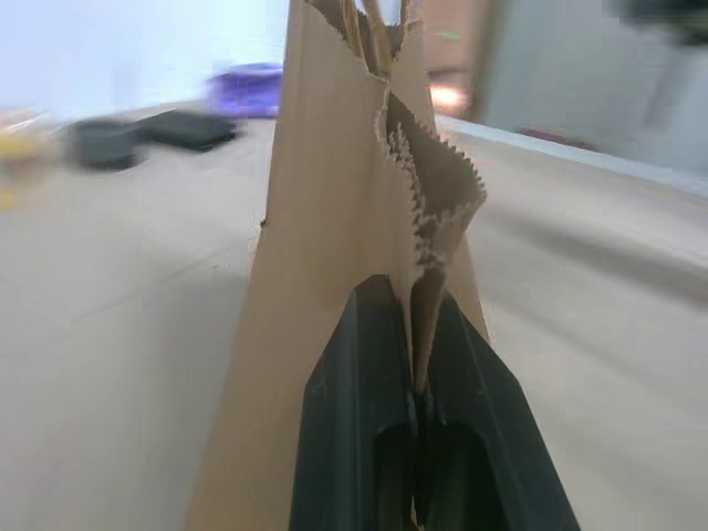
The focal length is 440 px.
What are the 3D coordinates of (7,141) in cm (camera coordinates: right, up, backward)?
(-29.4, 10.5, -36.1)

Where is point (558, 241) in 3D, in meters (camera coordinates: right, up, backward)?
(0.184, 0.021, -0.392)

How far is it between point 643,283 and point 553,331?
0.13m

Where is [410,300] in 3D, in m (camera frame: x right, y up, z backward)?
(0.009, -0.006, -0.072)

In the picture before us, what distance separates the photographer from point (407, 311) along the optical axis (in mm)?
71

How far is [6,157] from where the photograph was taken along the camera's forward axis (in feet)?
1.18

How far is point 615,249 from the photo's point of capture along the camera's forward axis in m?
0.39

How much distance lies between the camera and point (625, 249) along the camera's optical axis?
39.5 centimetres

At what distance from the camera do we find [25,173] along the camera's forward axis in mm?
362

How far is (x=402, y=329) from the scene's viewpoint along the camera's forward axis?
0.07 metres

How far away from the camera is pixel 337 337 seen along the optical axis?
0.07 meters

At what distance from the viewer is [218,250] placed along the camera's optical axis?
32.1 centimetres

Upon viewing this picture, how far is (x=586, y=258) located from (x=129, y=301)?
1.162 feet

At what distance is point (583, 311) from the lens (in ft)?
0.98
